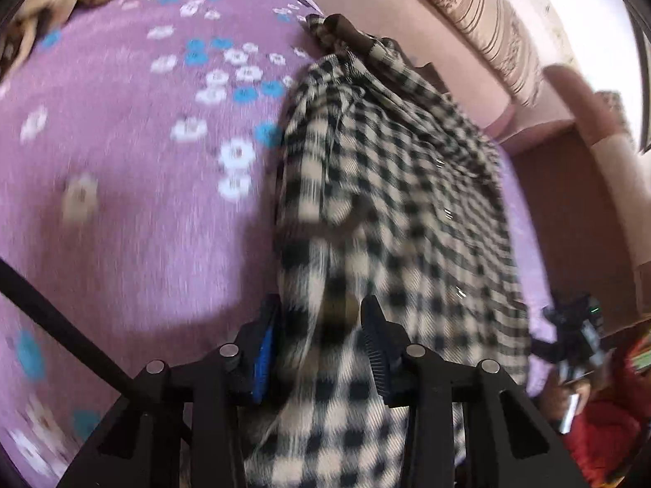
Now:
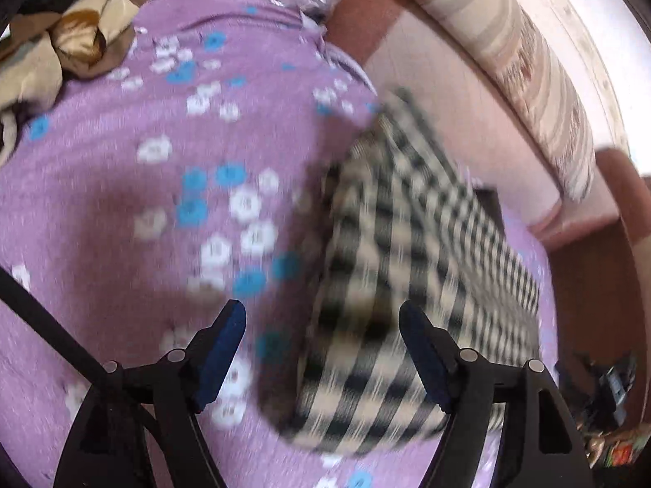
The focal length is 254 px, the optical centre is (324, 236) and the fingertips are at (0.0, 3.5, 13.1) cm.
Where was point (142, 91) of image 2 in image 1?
[140, 7]
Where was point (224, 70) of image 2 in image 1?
out of view
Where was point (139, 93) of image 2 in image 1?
[138, 8]
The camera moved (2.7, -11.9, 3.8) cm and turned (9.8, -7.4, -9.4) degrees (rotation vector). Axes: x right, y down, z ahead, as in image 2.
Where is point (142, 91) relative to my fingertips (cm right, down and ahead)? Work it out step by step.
In image 1: (140, 7)
Lens distortion: too large to triangulate
Estimated depth ≈ 15.6 cm
Right of the camera ≈ -16.4 cm
Down from the camera ≈ -13.1 cm
Offset = (right, down, depth) - fingertips = (-16.4, -13.1, 15.6) - (0.0, 3.5, 13.1) = (-16.4, -16.6, 2.5) cm
Would closing now pinch that exact spot? no
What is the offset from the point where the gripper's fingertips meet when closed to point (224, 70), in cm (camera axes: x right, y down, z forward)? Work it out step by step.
In image 1: out of view, so can't triangulate
Estimated depth ≈ 21.1 cm
Right of the camera ≈ -10.6 cm
Down from the camera ≈ -17.6 cm
Offset = (right, down, depth) - fingertips = (-10.6, -17.6, 21.1) - (0.0, 3.5, 13.1) = (-10.6, -21.1, 8.0) cm
Would closing now pinch that exact spot? no
